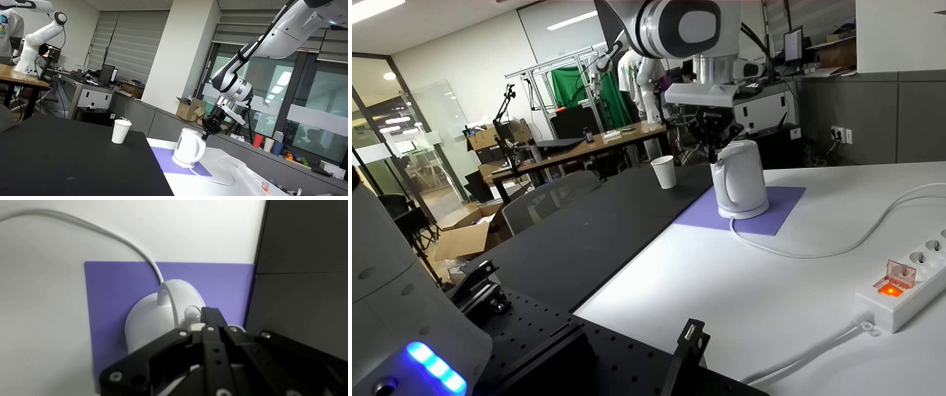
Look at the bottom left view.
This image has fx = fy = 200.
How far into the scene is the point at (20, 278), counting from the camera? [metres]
0.29 metres
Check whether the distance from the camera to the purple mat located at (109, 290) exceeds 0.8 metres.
nope
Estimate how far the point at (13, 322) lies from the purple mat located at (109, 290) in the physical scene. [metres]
0.15 metres
